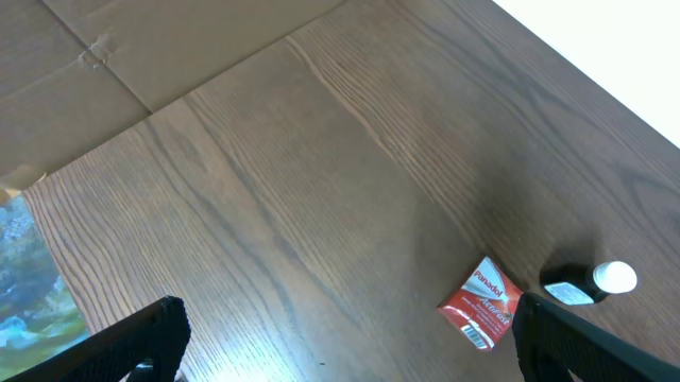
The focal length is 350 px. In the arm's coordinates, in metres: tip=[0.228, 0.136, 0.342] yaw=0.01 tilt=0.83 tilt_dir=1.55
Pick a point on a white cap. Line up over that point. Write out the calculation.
White cap: at (614, 276)
Where the gripper would land: (332, 323)
Offset right in the picture: about 0.277 m
Offset up in the picture: about 0.043 m
Picture right, in the arm's axes = (cos(yaw), sin(yaw)) = (cos(0.01), sin(0.01)) = (1.000, 0.010)
Picture up, in the arm's axes = (-sin(yaw), cos(yaw)) = (-0.010, 1.000)
Move = offset right * picture right + offset up * picture up = 0.277 * (1.000, 0.010) + 0.043 * (-0.010, 1.000) = (0.277, 0.046) m
Goal = tip + move = (0.228, 0.136) + (0.277, 0.046) = (0.505, 0.182) m
Length of the move = sqrt(0.277^2 + 0.046^2) = 0.281 m
Already lined up (within 0.02 m)? 0.281 >= 0.02, so no
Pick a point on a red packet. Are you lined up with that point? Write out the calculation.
Red packet: at (480, 308)
Where the gripper would land: (332, 323)
Offset right in the picture: about 0.170 m
Offset up in the picture: about 0.016 m
Picture right, in the arm's axes = (cos(yaw), sin(yaw)) = (cos(0.01), sin(0.01)) = (1.000, 0.010)
Picture up, in the arm's axes = (-sin(yaw), cos(yaw)) = (-0.010, 1.000)
Move = offset right * picture right + offset up * picture up = 0.170 * (1.000, 0.010) + 0.016 * (-0.010, 1.000) = (0.170, 0.018) m
Goal = tip + move = (0.228, 0.136) + (0.170, 0.018) = (0.398, 0.154) m
Length of the move = sqrt(0.170^2 + 0.018^2) = 0.171 m
Lined up (within 0.02 m)? 0.171 >= 0.02, so no
